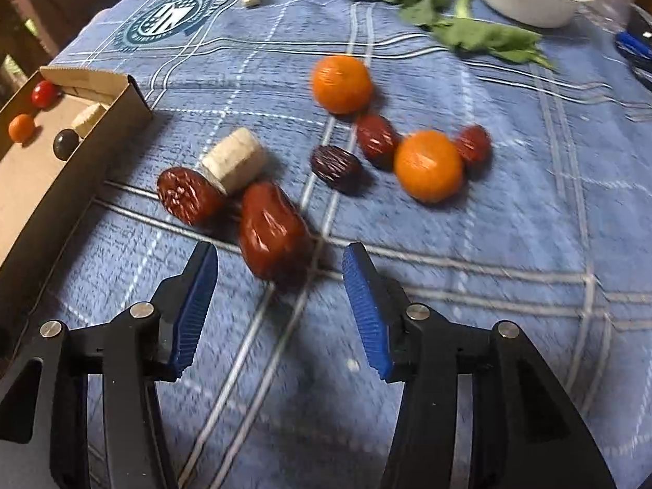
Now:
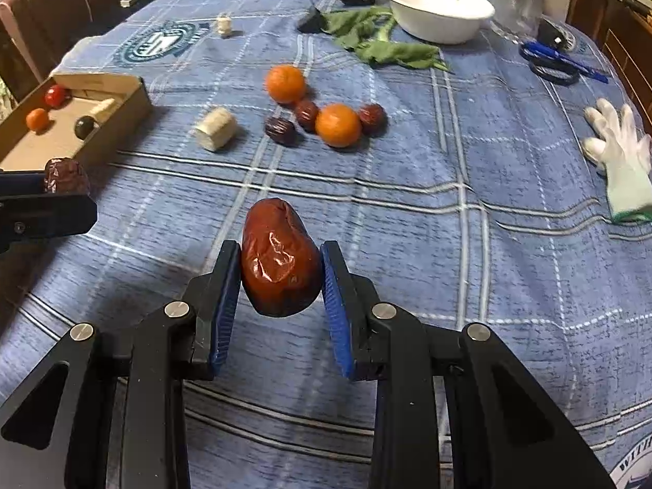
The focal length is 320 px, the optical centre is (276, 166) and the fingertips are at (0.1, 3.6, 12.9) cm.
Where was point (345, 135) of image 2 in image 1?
[443, 188]
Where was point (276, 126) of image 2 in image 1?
[332, 166]
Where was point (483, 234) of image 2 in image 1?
[600, 352]
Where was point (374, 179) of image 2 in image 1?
[477, 258]
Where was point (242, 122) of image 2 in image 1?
[276, 146]
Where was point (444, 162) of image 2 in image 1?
[573, 238]
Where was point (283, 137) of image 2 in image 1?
[343, 182]
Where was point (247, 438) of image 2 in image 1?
out of view
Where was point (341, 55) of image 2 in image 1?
[415, 37]
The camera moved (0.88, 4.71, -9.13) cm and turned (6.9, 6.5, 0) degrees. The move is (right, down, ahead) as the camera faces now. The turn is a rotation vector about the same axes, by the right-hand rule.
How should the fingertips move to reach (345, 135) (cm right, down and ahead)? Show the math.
Same point in image 1: (443, 188)
Lens distortion: noticeable, but triangulation still works here
With the camera's turn undone = (443, 188) rotated by (-6.9, -6.5, 0) degrees = (401, 225)
Disparity in y = 225 - 135 = 90 px
Pixels from centre = 225 - 166 = 59 px
Depth = (focal length * move down - pixels from centre * move ahead) / disparity = (320 * 4.71 - 59 * (-9.13)) / 90 = (1507.2 - (-538.67)) / 90 = 2045.87 / 90 = 22.7 cm
Right of the camera = (x - centre x) * depth / focal length = (345 - 276) * 22.7 / 320 = 4.9 cm
Down from the camera = (y - centre y) * depth / focal length = (135 - 166) * 22.7 / 320 = -2.2 cm
Offset = (right, down, depth) - fingertips = (4.9, -2.2, 22.7) - (0.1, 3.6, 12.9) = (4.8, -5.8, 9.8) cm
Would the fingertips close on that exact spot? no
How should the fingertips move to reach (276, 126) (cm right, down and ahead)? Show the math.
Same point in image 1: (332, 166)
Lens distortion: small
With the camera's turn undone = (332, 166) rotated by (-6.9, -6.5, 0) degrees = (295, 205)
Disparity in y = 205 - 126 = 79 px
Pixels from centre = 205 - 166 = 39 px
Depth = (focal length * move down - pixels from centre * move ahead) / disparity = (320 * 4.71 - 39 * (-9.13)) / 79 = (1507.2 - (-356.07)) / 79 = 1863.27 / 79 = 23.6 cm
Right of the camera = (x - centre x) * depth / focal length = (276 - 276) * 23.6 / 320 = 0.0 cm
Down from the camera = (y - centre y) * depth / focal length = (126 - 166) * 23.6 / 320 = -3.0 cm
Offset = (right, down, depth) - fingertips = (0.0, -3.0, 23.6) - (0.1, 3.6, 12.9) = (-0.1, -6.6, 10.7) cm
Would the fingertips close on that exact spot? no
